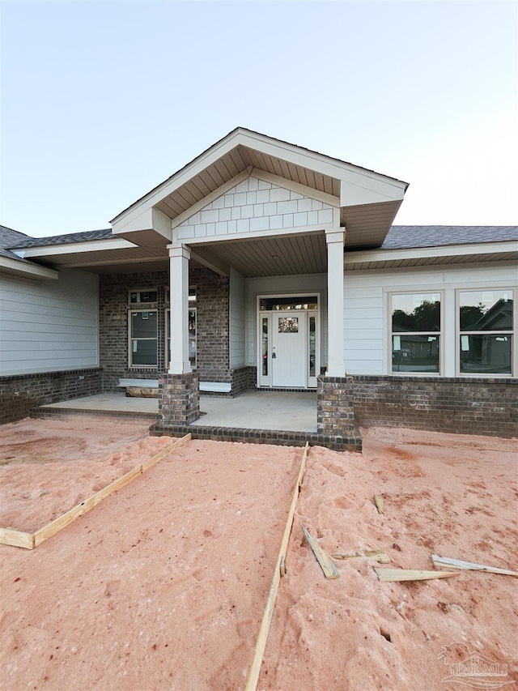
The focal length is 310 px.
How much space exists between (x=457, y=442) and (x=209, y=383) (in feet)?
17.2

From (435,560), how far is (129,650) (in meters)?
1.98

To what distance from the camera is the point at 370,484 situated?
3.35 meters

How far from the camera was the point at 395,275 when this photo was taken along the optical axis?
19.1ft

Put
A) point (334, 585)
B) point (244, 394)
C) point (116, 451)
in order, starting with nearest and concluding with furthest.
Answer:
point (334, 585), point (116, 451), point (244, 394)

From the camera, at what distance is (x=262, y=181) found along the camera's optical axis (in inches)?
180

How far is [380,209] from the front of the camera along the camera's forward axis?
404 centimetres

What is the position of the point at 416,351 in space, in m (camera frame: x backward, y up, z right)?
(-5.80, -0.12, 2.96)

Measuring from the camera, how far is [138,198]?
4.46 m

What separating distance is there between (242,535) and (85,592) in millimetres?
1044

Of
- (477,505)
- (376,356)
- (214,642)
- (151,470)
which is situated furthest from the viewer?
(376,356)

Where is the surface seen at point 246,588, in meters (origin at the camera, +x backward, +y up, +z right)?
(-1.85, -1.46, -0.08)

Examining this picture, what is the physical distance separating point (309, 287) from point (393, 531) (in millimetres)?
6426

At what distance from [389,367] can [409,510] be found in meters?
3.37

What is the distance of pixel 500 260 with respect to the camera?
17.6 ft

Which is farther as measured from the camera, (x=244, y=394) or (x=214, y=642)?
(x=244, y=394)

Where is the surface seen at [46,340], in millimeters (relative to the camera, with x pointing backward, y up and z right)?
(-6871, 108, -4738)

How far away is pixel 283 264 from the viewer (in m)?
7.31

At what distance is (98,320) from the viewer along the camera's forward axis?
851 centimetres

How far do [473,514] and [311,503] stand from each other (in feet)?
4.87

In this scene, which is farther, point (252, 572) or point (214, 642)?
point (252, 572)

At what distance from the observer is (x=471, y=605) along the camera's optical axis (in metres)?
1.79
